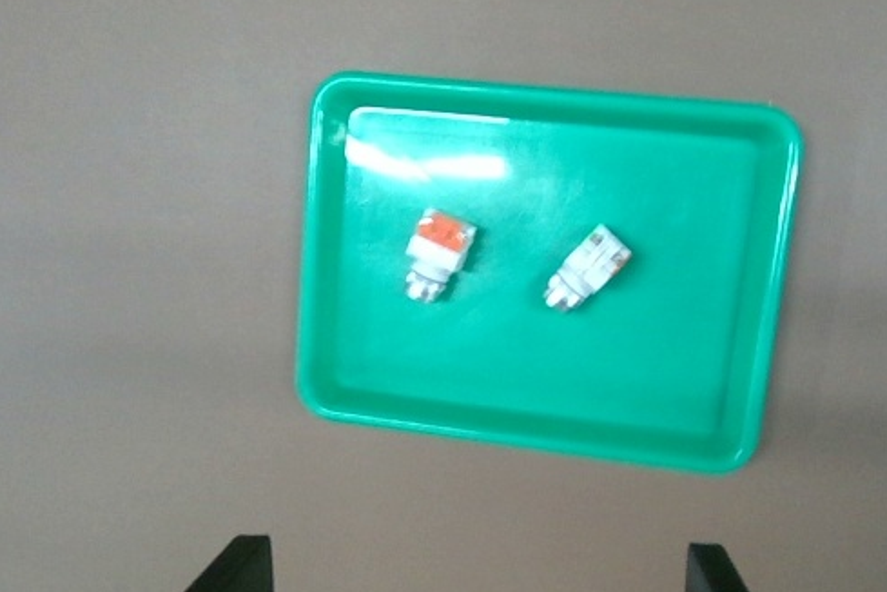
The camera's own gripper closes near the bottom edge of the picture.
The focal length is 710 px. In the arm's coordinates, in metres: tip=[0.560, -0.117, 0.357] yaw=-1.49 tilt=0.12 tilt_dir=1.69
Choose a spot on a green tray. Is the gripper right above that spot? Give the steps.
Green tray: pixel (719, 385)
Going straight down, the gripper lands at: (570, 356)
Gap right in the picture ≈ 0.108 m
Gap up in the picture ≈ -0.022 m
Picture right, in the arm's axes = (cos(yaw), sin(yaw)) = (cos(-1.49), sin(-1.49)) = (0.081, -0.997)
Picture up, in the arm's axes = (-sin(yaw), cos(yaw)) = (0.997, 0.081)
Move = gap right × picture right + gap up × picture up = 0.108 × (0.081, -0.997) + (-0.022) × (0.997, 0.081) = (-0.013, -0.109) m
Goal = tip + move = (0.560, -0.117) + (-0.013, -0.109) = (0.547, -0.226) m
Distance to move = √((-0.013)² + (-0.109)²) = 0.110 m
Lined up (within 0.02 m)? 0.110 ≥ 0.02, so no
